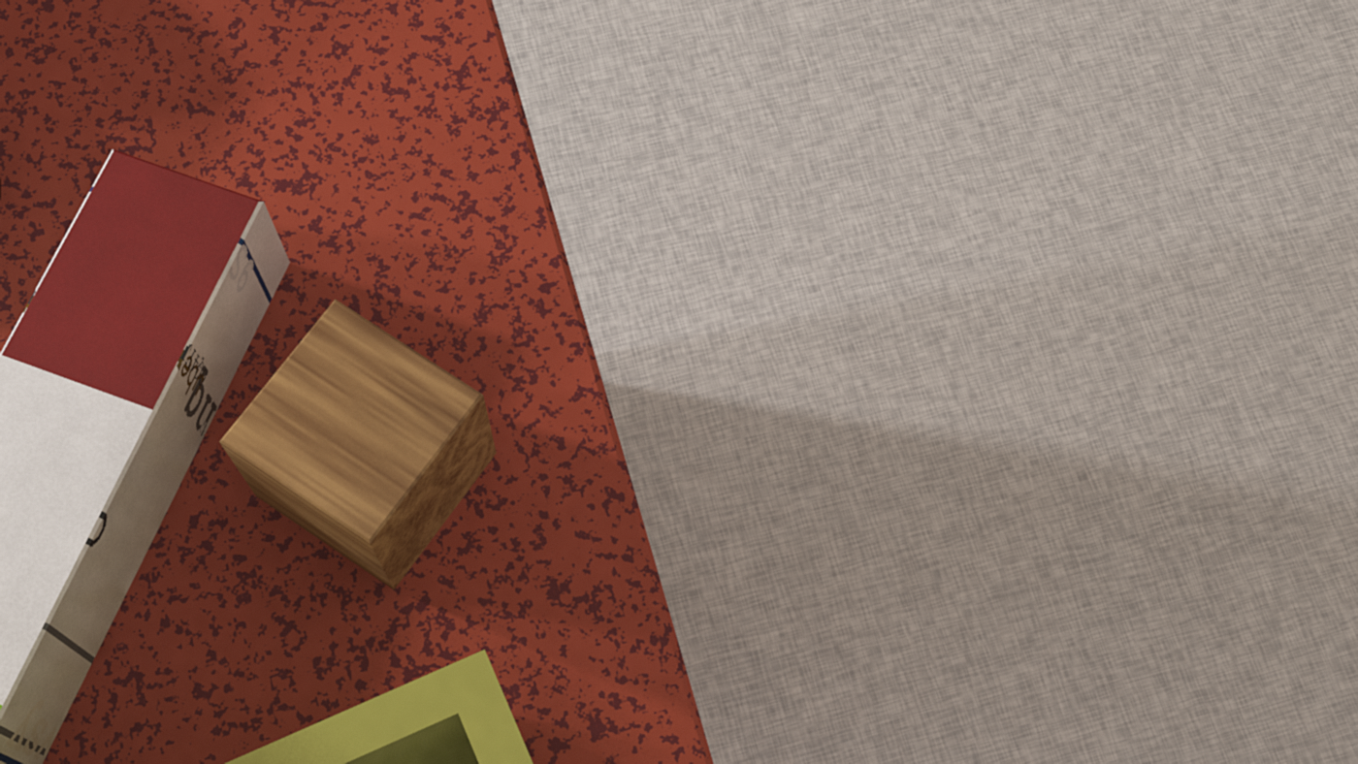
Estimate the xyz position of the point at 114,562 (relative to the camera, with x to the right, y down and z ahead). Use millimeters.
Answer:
(-138, 44, 428)

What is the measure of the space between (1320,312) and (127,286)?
4.046 ft

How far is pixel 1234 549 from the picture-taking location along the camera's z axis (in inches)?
54.60

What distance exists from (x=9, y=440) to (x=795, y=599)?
992 millimetres

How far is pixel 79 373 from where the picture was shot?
423 mm

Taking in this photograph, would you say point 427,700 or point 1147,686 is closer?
point 427,700

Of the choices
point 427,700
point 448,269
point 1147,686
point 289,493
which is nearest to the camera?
point 427,700

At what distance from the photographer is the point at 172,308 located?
0.43 metres

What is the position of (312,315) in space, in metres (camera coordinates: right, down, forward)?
(-0.099, -0.018, 0.471)

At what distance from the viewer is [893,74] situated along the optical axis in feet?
5.04

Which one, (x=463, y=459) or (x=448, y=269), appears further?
(x=448, y=269)

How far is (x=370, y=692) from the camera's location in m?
0.43

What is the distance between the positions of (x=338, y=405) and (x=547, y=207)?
0.10m

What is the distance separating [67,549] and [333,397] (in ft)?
0.23

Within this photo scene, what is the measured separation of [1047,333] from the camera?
1.45 metres

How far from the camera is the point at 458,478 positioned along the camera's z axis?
0.44m

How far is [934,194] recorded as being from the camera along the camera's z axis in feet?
4.90

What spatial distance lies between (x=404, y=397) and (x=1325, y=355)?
1197mm

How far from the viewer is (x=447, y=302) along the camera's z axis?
0.47 meters

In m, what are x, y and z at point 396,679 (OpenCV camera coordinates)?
(-0.071, 0.074, 0.437)

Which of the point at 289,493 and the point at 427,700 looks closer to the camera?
the point at 427,700

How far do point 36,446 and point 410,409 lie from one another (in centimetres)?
9.0

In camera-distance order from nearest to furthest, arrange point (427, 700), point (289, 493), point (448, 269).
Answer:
point (427, 700) → point (289, 493) → point (448, 269)
